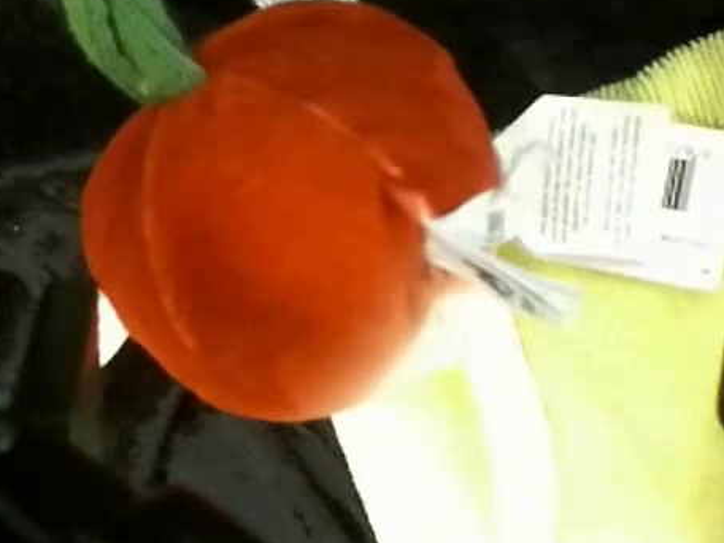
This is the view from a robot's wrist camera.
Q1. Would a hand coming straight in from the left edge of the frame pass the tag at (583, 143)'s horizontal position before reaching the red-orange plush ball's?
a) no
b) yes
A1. a

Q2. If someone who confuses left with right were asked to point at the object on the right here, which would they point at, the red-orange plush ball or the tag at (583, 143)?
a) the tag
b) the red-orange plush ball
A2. b

